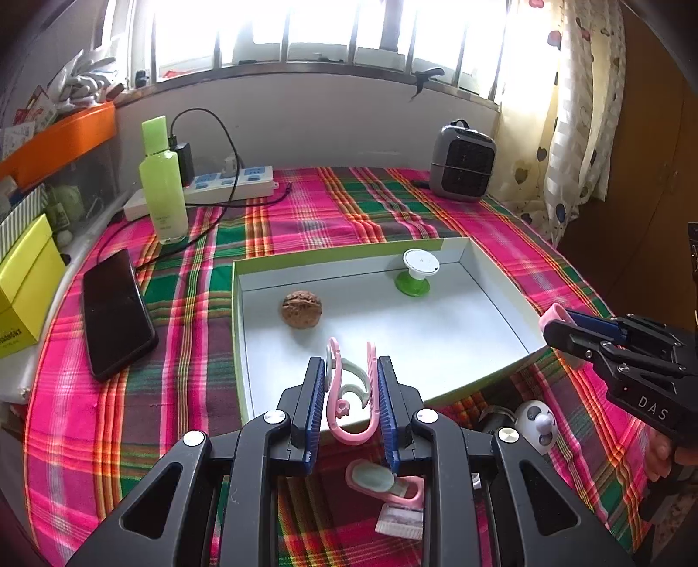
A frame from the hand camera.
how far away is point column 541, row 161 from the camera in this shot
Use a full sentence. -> Along the camera's viewing axis, point column 541, row 161 is 21 in out.
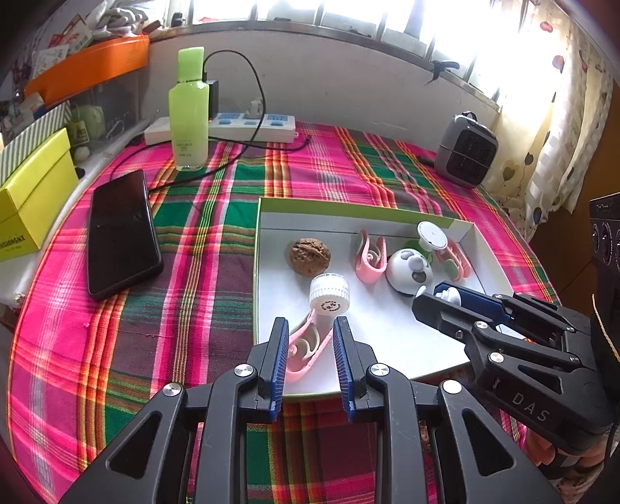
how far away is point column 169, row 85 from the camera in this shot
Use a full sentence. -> Along the camera's viewing axis, point column 169, row 85 is 14 in out.
